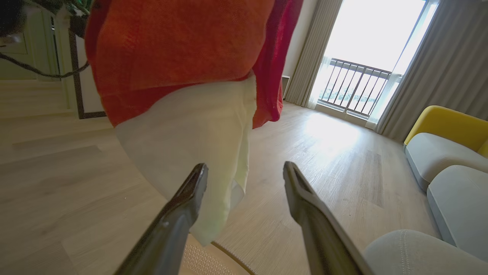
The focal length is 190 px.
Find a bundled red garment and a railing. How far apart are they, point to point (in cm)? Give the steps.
Bundled red garment: pixel (178, 52), depth ≈ 12.0 cm
Railing: pixel (351, 93), depth ≈ 339.3 cm
Offset across the image ≈ 214.3 cm
Depth offset = 339.3 − 12.0 = 327.3 cm
Total distance = √(offset across the image² + depth offset²) = √(214.3² + 327.3²) = 391.2 cm
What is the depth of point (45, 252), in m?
0.506
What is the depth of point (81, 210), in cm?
66.5
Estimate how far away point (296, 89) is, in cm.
364.1
